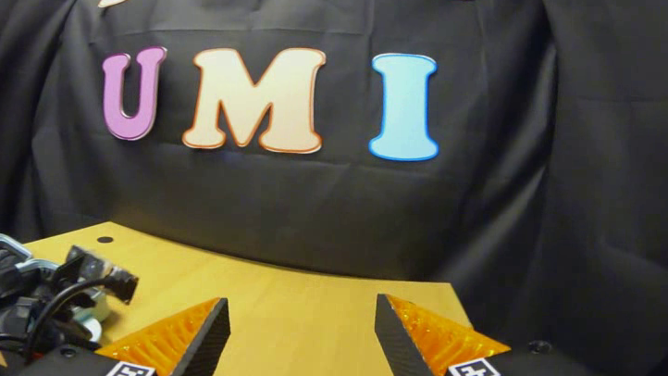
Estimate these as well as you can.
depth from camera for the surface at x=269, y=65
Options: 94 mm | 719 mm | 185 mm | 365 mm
719 mm

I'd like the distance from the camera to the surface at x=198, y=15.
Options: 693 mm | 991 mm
693 mm

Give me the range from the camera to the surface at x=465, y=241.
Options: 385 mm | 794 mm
794 mm

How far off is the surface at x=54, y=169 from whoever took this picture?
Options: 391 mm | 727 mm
727 mm

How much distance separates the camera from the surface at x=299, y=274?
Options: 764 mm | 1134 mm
764 mm

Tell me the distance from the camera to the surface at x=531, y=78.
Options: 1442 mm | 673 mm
673 mm

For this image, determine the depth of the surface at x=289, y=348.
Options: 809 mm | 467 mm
467 mm

